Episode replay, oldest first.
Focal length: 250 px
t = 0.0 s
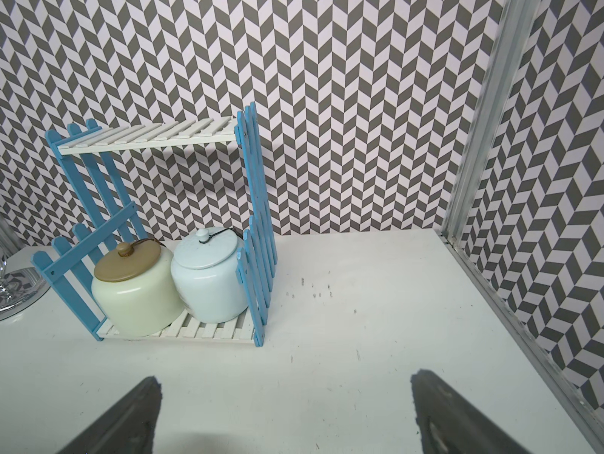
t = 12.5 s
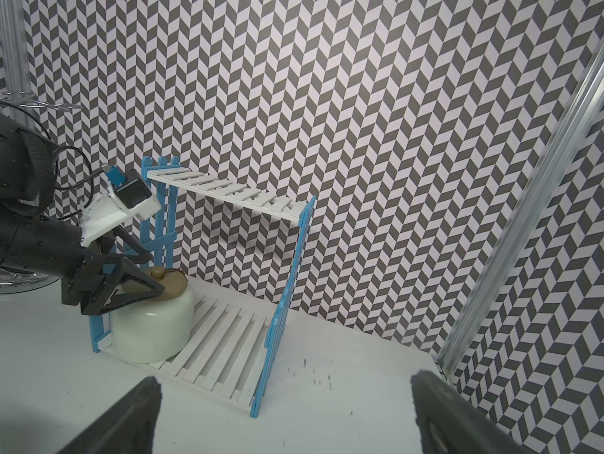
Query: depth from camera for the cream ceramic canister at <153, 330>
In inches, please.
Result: roughly 15.2 inches
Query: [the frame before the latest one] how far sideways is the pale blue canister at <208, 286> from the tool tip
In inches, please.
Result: left 3.7 inches
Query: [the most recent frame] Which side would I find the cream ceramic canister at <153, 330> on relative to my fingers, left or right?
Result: left
